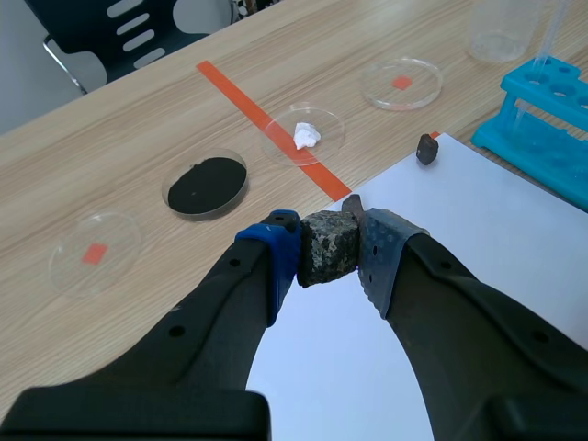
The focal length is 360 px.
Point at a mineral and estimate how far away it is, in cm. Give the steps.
Position in the image: (329, 249)
Edges: (327, 282), (331, 211)
Size in pixels = sqrt((331 - 327)^2 + (282 - 211)^2) = 71 px
True size ≈ 2.9 cm
Distance = focal length * true size / size in pixels = 360 * 2.9 / 71 = 14.7 cm
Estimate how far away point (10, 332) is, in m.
0.307
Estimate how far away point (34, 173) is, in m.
0.427
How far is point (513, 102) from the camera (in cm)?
30.8
